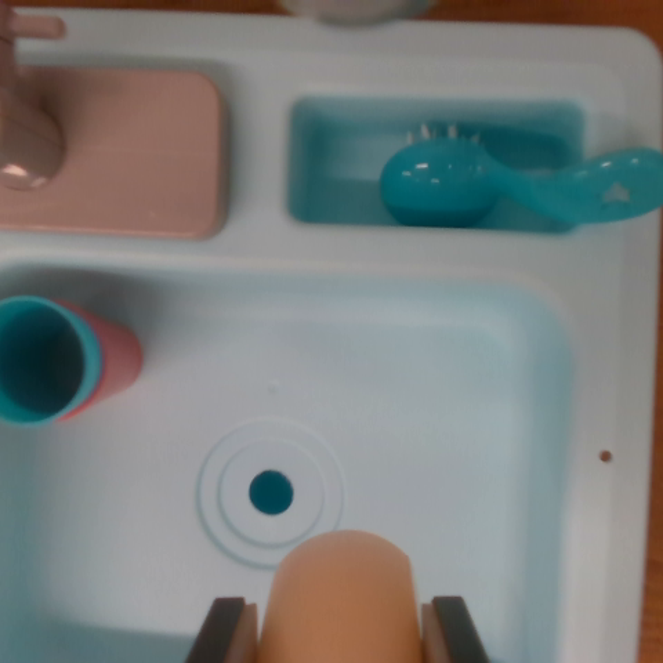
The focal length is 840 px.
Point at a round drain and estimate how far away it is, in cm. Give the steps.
Pixel: (271, 482)
Endpoints: (206, 528), (330, 450)
Size in pixels = sqrt((330 - 206)**2 + (528 - 450)**2) = 146 px
Actual size ~ 5.9 cm
Distance = focal length * actual size / size in pixels = 840 * 5.9 / 146 = 33.9 cm
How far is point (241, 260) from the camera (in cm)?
27.1
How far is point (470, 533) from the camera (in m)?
0.33
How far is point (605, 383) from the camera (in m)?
0.27
